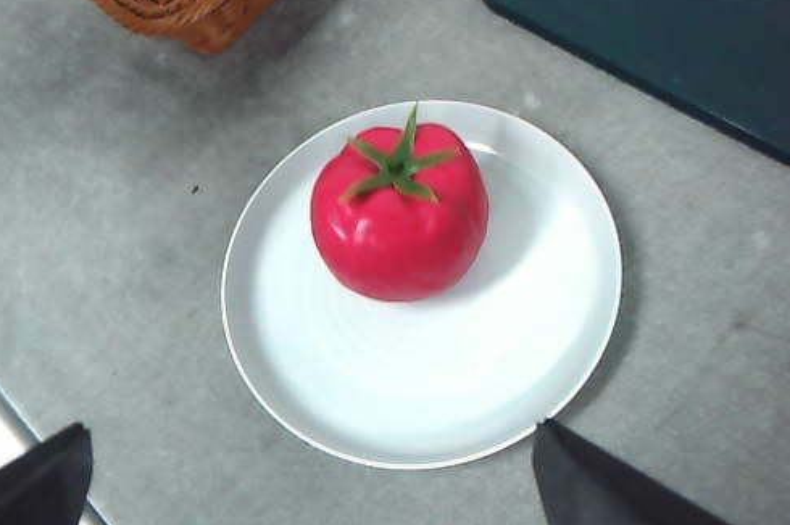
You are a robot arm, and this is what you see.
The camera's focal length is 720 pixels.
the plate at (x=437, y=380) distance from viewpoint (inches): 13
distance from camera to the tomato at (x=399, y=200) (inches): 12
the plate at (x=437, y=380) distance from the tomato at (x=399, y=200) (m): 0.09
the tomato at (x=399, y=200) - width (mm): 75
